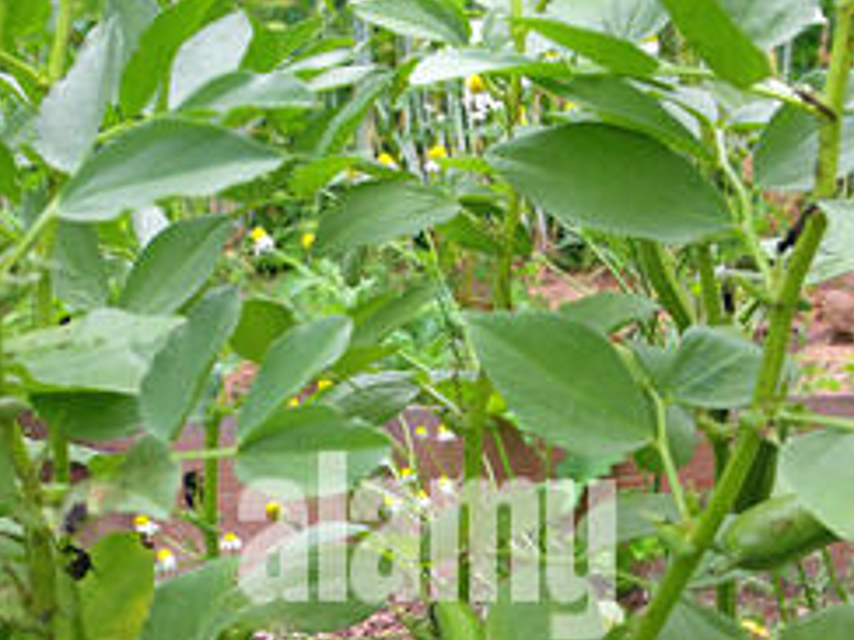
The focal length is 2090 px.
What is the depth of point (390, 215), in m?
0.784
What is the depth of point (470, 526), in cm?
83.0
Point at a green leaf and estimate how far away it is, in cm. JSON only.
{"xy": [614, 183], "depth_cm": 69.4}
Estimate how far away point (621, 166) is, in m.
0.695
